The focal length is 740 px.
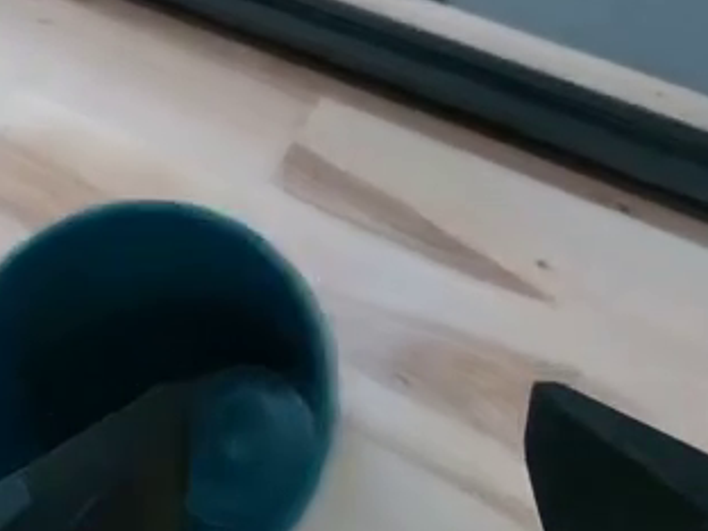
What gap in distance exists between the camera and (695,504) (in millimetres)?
69

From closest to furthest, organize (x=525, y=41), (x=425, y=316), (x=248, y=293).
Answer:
(x=248, y=293)
(x=425, y=316)
(x=525, y=41)

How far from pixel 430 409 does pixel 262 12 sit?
160mm

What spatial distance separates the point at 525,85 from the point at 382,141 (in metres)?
0.053

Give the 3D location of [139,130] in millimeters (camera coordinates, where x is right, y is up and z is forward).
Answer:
(-84, 52, 280)

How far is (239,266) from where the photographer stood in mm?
164

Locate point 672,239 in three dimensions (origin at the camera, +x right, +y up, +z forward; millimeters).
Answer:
(105, 8, 253)

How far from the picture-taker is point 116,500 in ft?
0.241

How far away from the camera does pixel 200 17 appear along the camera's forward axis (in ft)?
0.963

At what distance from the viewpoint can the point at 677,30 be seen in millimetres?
1221

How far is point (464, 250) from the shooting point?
0.841 ft

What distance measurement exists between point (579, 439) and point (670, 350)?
0.554ft

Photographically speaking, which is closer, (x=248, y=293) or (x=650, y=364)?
(x=248, y=293)

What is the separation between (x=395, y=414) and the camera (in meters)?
0.239

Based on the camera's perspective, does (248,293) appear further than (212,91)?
No

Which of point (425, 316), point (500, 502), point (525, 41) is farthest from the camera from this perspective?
point (525, 41)

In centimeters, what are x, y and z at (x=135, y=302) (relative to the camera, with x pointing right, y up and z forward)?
(-5.6, -1.0, 18.3)

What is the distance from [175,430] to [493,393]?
0.535 ft

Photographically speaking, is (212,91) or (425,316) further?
(212,91)

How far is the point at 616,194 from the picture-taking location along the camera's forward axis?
0.259m

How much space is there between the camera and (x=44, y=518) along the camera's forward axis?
2.47 inches

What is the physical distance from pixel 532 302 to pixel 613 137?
2.42 inches

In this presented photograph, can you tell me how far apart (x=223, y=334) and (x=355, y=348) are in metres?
0.051
